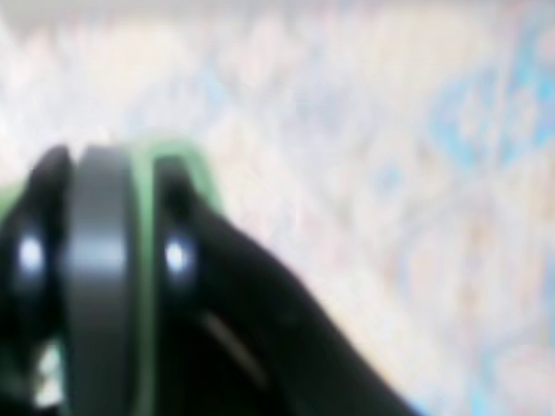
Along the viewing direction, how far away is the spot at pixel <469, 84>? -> About 59.2 cm from the camera.
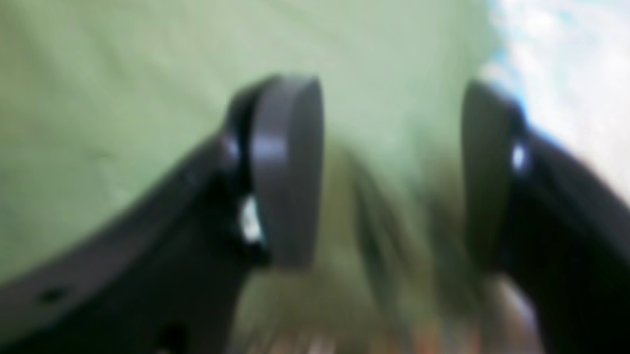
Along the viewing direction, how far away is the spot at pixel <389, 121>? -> About 22.6 cm from the camera.
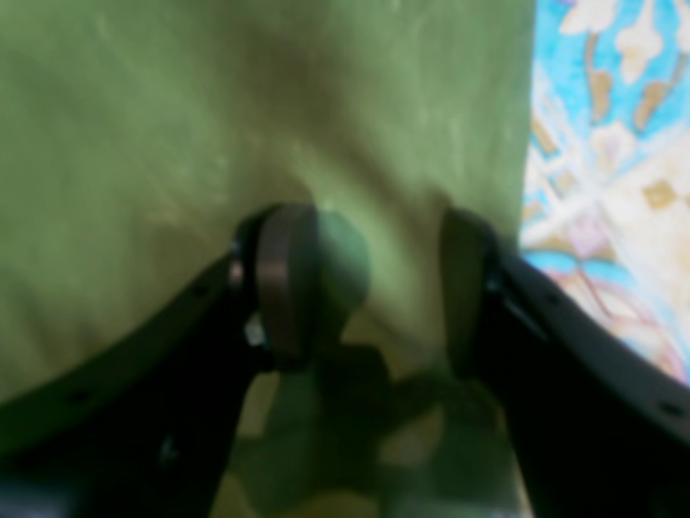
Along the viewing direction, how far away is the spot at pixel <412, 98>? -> About 12.4 cm from the camera.
